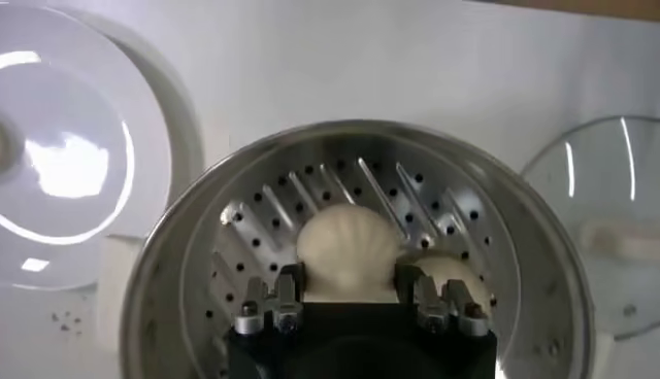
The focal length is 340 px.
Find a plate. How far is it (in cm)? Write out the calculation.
Position in the image: (86, 160)
Opposite edges: (85, 26), (85, 284)
Size in pixels = 284 − 26 = 258 px
Physical size ≈ 29.3 cm
Distance = focal length × physical size ÷ size in pixels = 340 × 29.3 ÷ 258 = 38.6 cm
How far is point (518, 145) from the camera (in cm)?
41.6
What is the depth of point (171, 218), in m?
0.199
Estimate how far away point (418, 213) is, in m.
0.272
